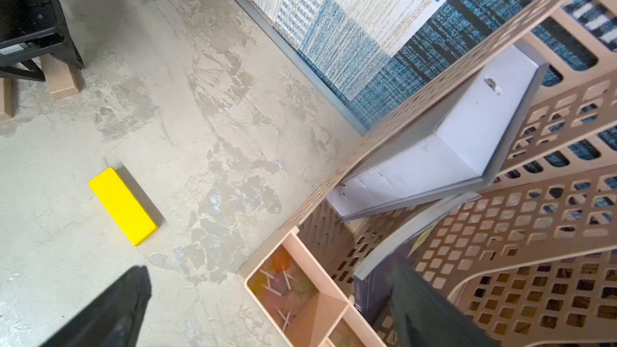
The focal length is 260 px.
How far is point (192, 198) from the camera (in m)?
0.336
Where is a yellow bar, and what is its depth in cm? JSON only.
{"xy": [121, 204], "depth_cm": 30.2}
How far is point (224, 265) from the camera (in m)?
0.317
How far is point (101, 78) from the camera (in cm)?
36.8
